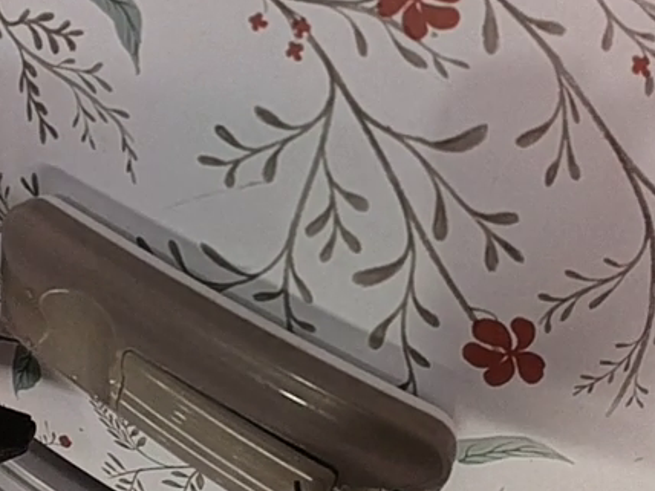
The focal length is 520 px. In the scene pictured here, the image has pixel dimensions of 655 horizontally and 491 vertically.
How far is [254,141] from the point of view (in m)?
0.110

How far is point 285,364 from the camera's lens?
0.108 metres

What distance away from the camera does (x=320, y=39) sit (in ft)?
0.322

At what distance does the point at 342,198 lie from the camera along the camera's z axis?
0.353ft

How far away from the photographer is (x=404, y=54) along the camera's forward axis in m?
0.094

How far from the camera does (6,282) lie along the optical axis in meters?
0.124

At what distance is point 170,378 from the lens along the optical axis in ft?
0.363

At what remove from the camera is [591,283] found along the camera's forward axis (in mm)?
95

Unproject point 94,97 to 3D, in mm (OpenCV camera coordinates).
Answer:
(-60, -38, 121)

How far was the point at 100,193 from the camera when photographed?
0.428ft

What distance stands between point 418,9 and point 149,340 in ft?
0.294

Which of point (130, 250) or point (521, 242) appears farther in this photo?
point (130, 250)

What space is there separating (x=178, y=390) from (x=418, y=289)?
0.057 metres

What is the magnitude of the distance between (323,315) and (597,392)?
6.5 cm

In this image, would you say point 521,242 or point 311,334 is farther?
point 311,334

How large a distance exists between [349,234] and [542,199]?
0.040m

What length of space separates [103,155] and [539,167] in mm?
104

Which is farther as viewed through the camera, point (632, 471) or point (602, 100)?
point (632, 471)

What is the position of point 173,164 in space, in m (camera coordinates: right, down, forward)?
(-0.036, -0.019, 0.119)

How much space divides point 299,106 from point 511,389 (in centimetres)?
7.7

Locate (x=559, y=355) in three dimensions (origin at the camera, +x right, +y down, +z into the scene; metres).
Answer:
(0.049, 0.023, 0.102)
